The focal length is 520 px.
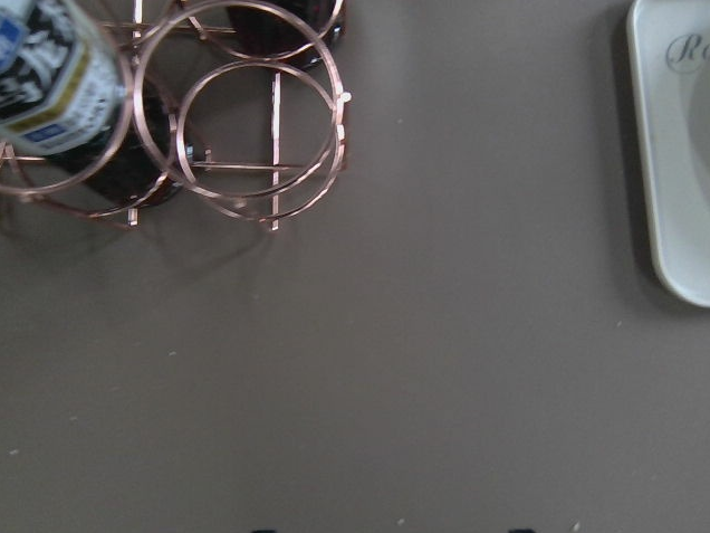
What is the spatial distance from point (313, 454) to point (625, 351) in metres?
0.209

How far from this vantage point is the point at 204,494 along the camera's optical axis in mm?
308

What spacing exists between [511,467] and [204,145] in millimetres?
282

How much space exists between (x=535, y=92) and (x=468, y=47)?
0.053 m

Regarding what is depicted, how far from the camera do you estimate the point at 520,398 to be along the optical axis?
32.4 cm

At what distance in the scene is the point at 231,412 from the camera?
0.314m

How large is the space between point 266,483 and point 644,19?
39.0 centimetres

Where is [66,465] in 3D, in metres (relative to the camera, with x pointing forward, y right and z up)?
(0.312, -0.175, -0.120)

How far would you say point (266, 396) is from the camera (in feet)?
1.038

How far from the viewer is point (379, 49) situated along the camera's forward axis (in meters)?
0.338

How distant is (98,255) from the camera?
0.317 m

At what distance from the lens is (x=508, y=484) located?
0.320 metres

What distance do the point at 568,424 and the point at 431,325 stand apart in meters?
0.106

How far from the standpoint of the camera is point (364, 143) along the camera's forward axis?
0.333 metres

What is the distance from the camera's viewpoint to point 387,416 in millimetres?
318

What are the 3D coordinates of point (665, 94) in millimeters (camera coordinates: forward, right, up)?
(348, 209, 116)

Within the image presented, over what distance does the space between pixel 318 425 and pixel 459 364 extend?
0.095 metres

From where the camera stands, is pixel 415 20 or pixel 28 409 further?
pixel 415 20

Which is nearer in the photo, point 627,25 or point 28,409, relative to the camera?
point 28,409

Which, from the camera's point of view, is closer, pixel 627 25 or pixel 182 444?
pixel 182 444

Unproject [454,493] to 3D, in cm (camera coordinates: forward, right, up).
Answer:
(31.7, 6.1, -13.9)
